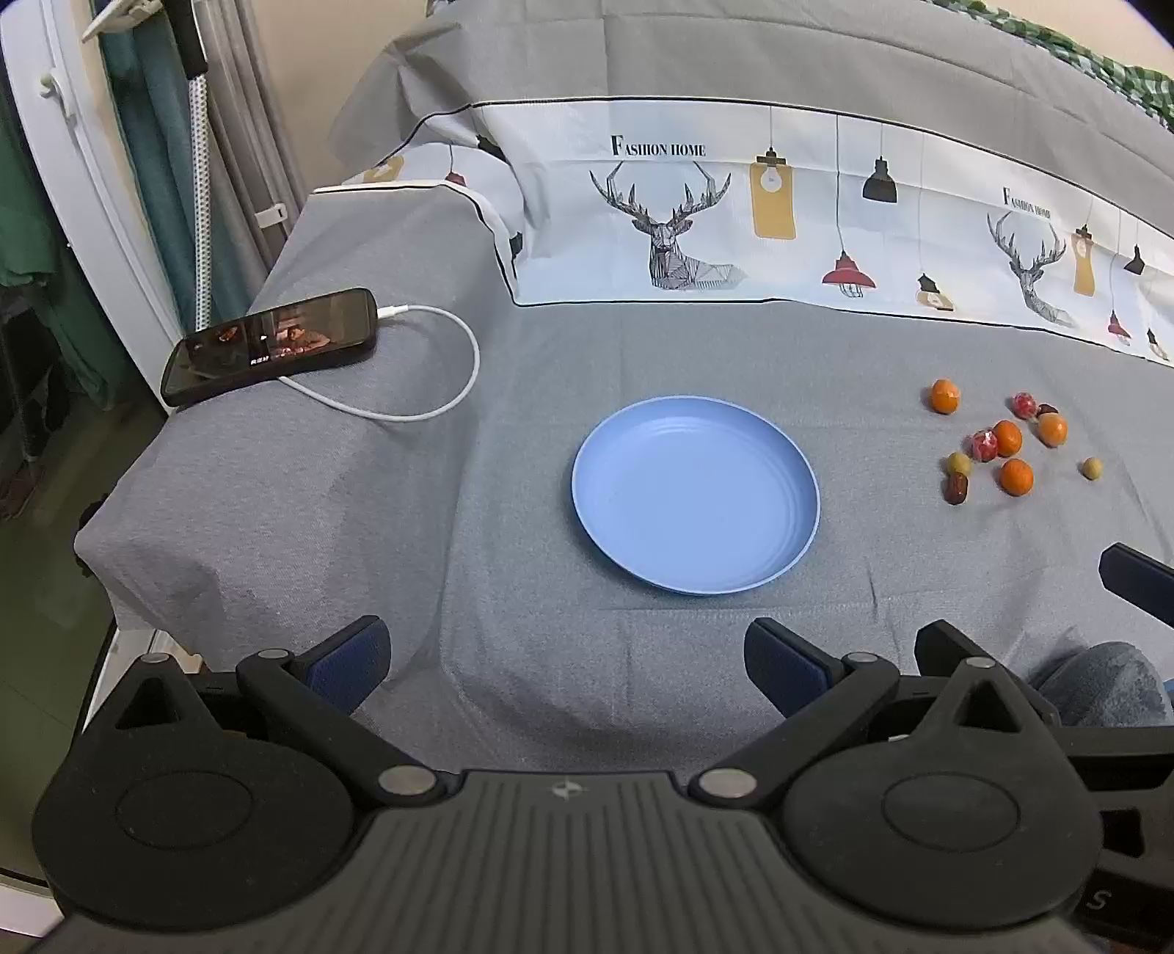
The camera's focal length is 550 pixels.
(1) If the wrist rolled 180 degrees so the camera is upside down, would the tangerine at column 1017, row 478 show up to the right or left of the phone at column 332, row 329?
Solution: left
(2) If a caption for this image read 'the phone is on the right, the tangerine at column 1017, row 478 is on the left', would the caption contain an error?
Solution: yes
